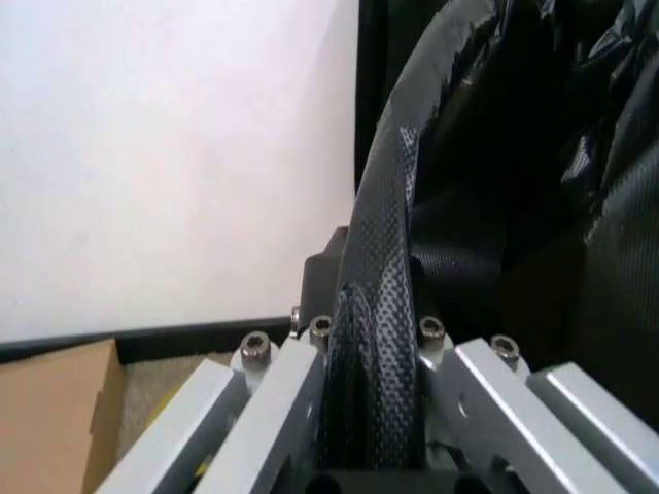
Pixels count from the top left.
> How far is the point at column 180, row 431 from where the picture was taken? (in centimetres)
6.2 cm
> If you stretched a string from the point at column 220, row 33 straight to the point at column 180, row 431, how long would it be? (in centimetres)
39.2 cm
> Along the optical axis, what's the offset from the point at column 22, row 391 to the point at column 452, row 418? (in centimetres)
-35.7 cm
